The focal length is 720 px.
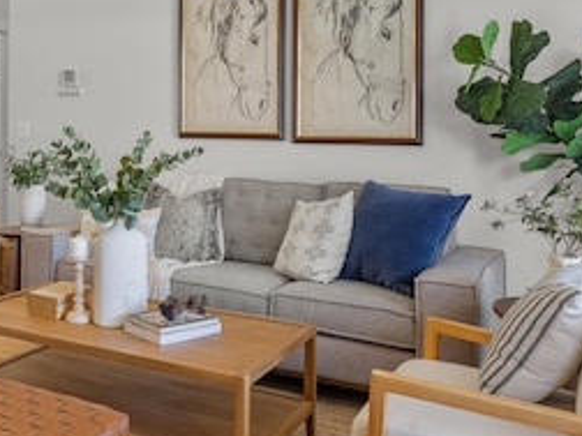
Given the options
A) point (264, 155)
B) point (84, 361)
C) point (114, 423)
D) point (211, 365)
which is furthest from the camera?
point (264, 155)

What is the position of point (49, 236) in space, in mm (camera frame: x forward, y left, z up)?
(4111, 1426, -118)

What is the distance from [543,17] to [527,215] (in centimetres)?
115

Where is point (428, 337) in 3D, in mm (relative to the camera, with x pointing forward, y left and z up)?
(2777, -455, -409)

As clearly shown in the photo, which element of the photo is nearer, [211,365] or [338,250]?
[211,365]

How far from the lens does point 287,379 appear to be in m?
3.71

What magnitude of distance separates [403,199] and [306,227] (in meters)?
0.48

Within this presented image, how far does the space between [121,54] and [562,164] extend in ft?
8.78

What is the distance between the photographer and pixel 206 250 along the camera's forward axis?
4.02 metres

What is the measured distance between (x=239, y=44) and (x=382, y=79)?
89cm

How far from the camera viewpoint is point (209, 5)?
439 cm

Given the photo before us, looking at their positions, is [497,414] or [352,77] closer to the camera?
[497,414]

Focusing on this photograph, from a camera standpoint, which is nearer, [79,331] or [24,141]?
[79,331]

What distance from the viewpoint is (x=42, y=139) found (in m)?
4.97

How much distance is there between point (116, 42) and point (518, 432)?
3528 millimetres

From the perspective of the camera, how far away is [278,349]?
260 centimetres

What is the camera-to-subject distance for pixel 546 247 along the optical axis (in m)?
3.91

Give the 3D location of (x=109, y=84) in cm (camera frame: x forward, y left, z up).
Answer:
(472, 123, 91)

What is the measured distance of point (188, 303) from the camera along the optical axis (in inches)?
109

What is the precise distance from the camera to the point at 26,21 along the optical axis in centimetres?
490

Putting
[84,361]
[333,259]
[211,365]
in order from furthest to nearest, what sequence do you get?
[333,259], [84,361], [211,365]

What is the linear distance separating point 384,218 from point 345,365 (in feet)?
2.37

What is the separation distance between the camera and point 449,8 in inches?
154
